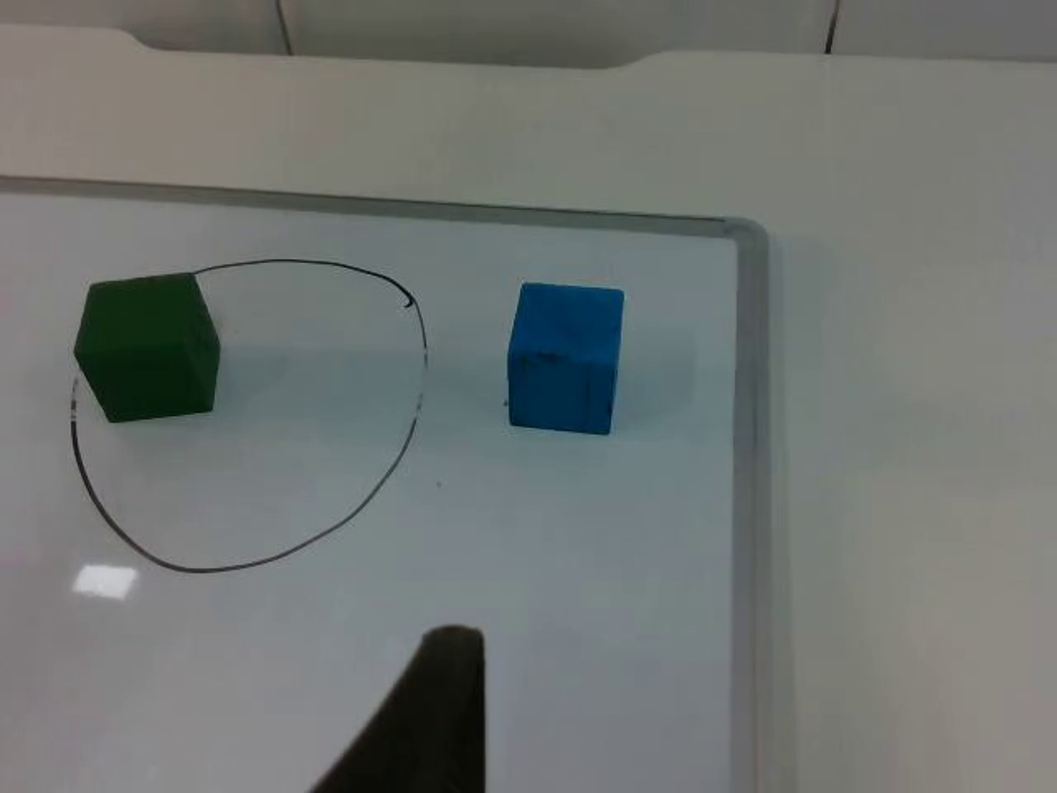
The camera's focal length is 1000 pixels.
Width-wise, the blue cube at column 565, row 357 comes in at 1.9 in.
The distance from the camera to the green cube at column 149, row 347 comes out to 18.0 in.
